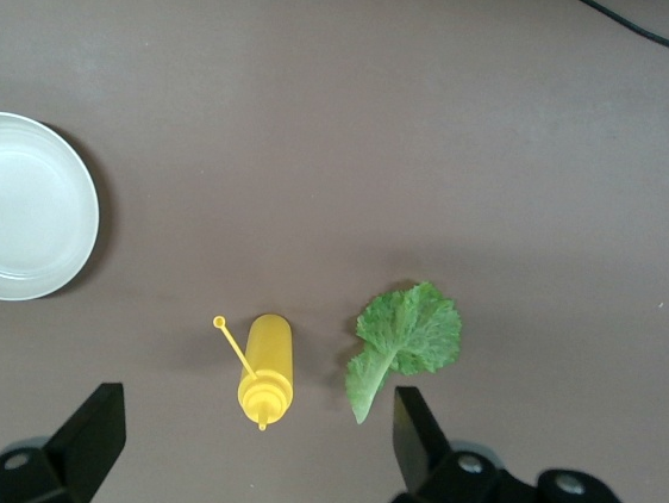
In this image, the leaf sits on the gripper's right.
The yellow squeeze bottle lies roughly 23.1 centimeters from the fingertips.
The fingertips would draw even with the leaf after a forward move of 33.4 centimeters.
